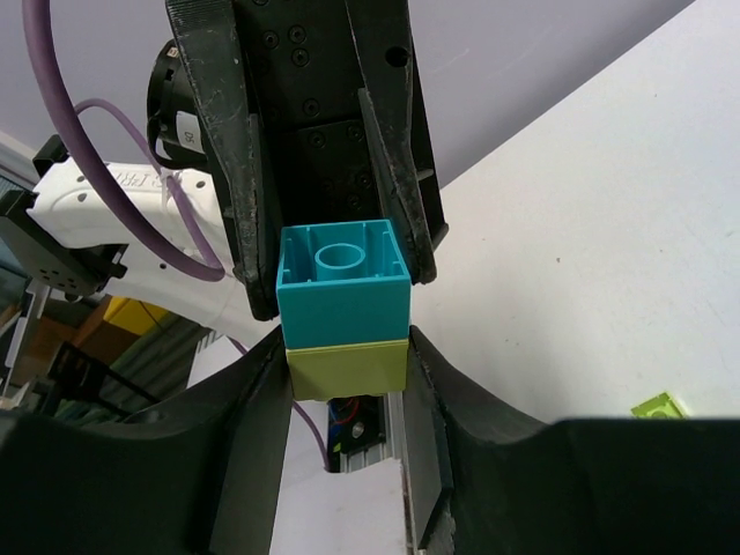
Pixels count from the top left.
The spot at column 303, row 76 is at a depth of 17.0 cm.
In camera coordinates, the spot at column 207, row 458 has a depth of 6.6 cm.
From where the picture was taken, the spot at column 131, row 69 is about 64.1 cm away.
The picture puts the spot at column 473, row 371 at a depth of 51.0 cm.
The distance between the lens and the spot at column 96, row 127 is 68.8 cm.
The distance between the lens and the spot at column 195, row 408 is 8.0 cm.
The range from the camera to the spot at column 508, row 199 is 60.8 cm.
